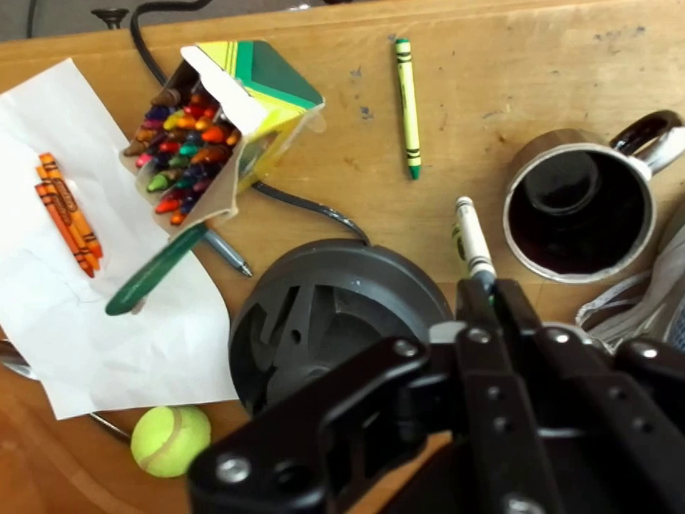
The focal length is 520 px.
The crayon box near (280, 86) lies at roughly 12.4 inches from the camera.
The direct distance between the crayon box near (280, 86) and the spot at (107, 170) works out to 6.6 inches.
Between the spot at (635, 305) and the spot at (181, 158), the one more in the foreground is the spot at (181, 158).
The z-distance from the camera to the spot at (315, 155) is 14.7 inches.
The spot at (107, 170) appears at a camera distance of 16.0 inches.
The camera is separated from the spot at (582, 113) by 12.4 inches.
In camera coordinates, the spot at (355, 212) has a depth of 15.0 inches.
